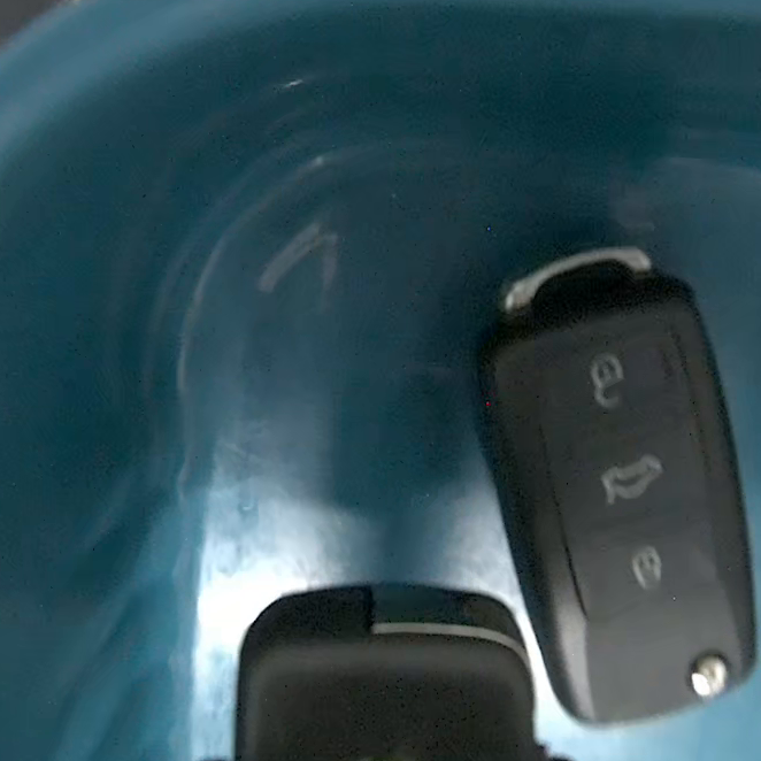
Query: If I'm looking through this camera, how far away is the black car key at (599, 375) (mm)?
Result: 101 mm
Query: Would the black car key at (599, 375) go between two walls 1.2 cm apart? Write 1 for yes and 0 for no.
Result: 0
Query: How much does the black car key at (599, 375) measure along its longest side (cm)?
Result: 6 cm
